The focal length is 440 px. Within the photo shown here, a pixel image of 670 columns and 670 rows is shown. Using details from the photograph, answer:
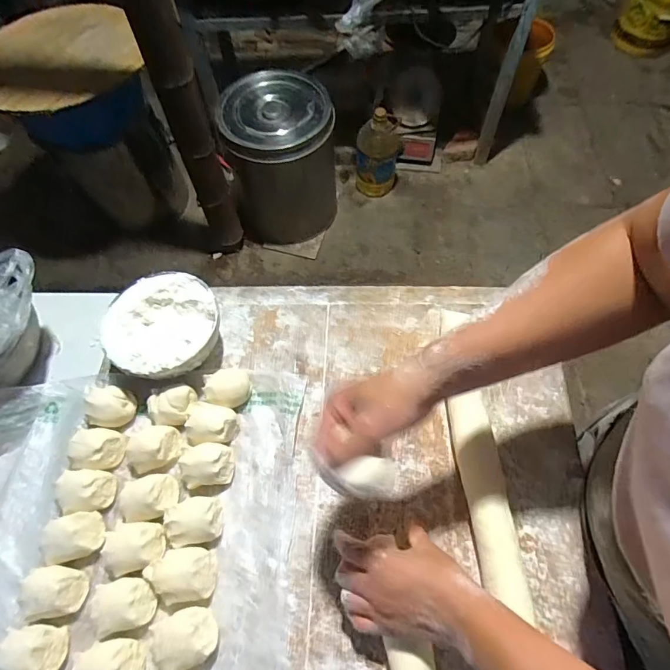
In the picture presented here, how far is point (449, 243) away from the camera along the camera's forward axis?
1.698 metres

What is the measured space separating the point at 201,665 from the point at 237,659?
0.035 metres

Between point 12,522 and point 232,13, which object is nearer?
point 12,522

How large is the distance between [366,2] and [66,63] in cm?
87.1

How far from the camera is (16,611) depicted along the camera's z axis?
46.7cm

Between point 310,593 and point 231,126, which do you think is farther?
point 231,126

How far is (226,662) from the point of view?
1.440 feet

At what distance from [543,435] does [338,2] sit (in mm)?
1423

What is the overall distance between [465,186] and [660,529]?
182.7cm

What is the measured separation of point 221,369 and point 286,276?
120.9 centimetres

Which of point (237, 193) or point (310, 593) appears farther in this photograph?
point (237, 193)

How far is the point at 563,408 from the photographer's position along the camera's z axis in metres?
0.541

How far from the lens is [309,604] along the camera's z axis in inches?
18.14

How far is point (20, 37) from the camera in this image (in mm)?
1256

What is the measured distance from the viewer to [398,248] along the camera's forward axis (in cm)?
178.5

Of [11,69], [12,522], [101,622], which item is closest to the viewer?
[101,622]

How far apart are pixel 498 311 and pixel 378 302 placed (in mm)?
269

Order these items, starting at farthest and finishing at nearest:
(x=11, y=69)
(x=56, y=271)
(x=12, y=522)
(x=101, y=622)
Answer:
(x=56, y=271) > (x=11, y=69) > (x=12, y=522) > (x=101, y=622)

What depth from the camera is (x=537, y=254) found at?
1831mm

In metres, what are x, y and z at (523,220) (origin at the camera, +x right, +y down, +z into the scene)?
(0.741, -0.451, 1.725)

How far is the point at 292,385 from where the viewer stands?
56.3 centimetres

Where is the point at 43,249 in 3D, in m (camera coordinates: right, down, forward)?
(-1.453, -0.427, 2.194)

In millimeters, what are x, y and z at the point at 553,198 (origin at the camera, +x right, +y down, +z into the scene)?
(894, -556, 1796)
